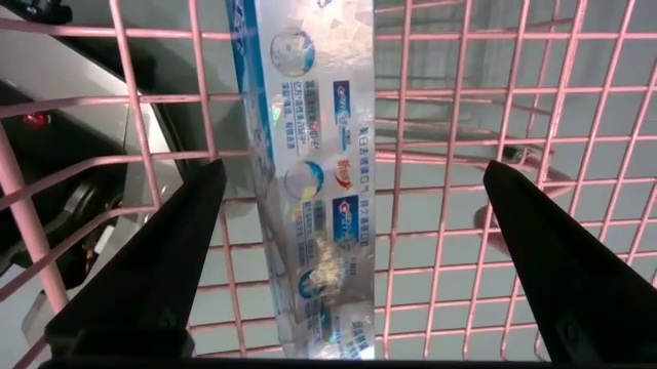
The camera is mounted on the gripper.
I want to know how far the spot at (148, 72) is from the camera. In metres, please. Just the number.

0.697

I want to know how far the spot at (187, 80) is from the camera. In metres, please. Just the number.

0.724

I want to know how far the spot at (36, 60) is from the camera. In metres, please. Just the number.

0.476

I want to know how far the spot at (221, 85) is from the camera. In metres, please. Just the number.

0.732

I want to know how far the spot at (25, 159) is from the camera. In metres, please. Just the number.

0.521

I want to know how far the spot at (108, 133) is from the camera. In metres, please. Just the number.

0.518

